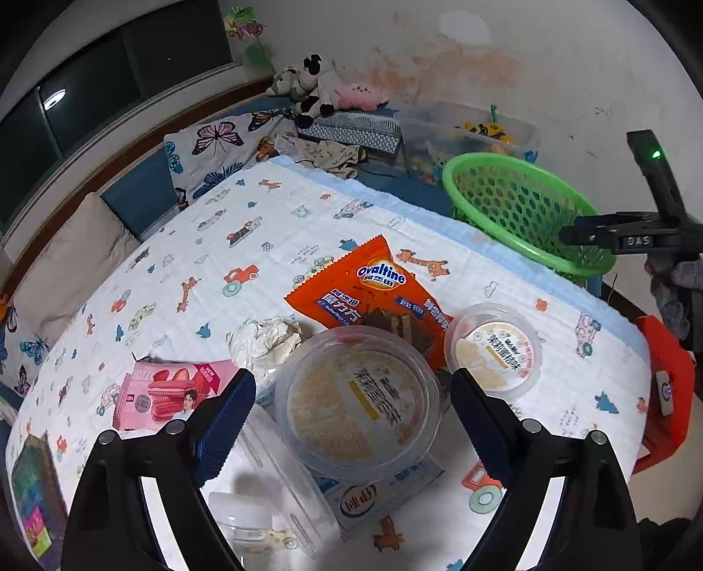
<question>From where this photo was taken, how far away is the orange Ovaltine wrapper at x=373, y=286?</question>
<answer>16.7 cm</answer>
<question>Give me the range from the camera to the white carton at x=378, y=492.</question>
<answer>10.7 cm</answer>
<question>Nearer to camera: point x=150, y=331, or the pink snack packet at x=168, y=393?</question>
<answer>the pink snack packet at x=168, y=393</answer>
